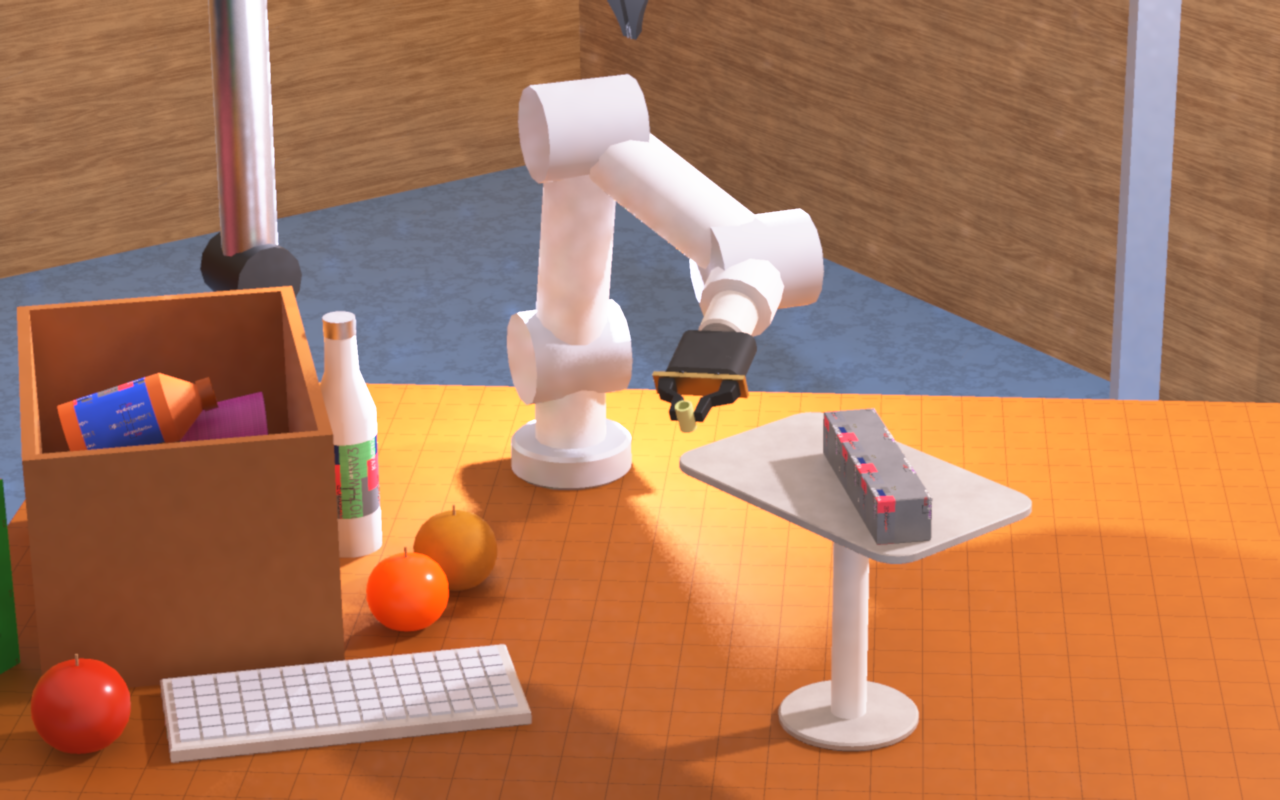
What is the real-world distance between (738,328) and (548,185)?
24.6cm

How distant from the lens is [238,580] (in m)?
2.64

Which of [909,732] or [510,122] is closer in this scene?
[909,732]

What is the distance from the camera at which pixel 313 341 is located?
587.8 centimetres

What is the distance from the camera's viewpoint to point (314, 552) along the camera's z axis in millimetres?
2649

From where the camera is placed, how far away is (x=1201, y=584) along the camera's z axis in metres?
2.83

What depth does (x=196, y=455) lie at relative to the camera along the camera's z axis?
2595 mm

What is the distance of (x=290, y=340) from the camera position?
9.419 feet

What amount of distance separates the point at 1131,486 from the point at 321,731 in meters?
0.91

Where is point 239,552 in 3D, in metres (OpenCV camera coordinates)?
(-0.343, 0.131, 2.635)

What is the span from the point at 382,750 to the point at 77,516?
0.33 m

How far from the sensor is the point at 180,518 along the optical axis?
2613 mm

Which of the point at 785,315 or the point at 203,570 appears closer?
the point at 203,570

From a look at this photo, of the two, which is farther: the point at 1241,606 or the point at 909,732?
the point at 1241,606

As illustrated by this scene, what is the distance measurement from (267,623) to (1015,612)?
0.67 meters

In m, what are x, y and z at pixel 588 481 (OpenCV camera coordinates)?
(-0.051, 0.081, 3.041)

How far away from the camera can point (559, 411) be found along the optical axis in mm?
3039
